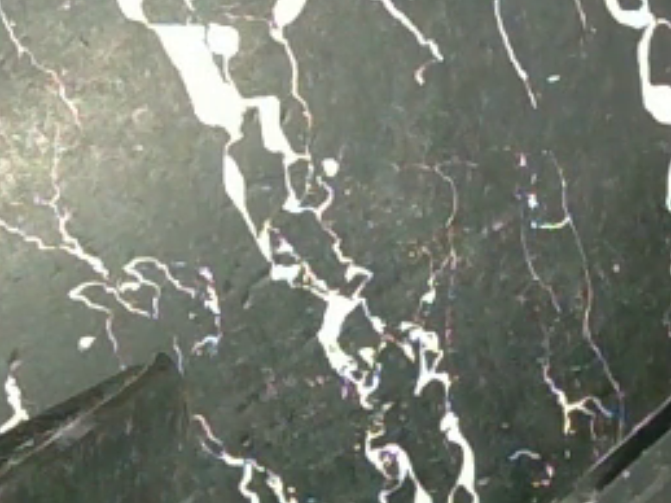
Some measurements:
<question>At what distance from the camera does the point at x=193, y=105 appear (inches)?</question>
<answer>10.3 in</answer>
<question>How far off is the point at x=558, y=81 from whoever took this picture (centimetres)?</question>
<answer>32.3 cm</answer>
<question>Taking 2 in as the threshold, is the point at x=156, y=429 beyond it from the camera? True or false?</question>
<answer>true</answer>
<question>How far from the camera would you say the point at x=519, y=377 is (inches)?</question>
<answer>13.5 in</answer>
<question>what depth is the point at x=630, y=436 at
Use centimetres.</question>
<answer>38.3 cm</answer>
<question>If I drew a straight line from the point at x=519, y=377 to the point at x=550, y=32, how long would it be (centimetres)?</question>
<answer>10.5 cm</answer>
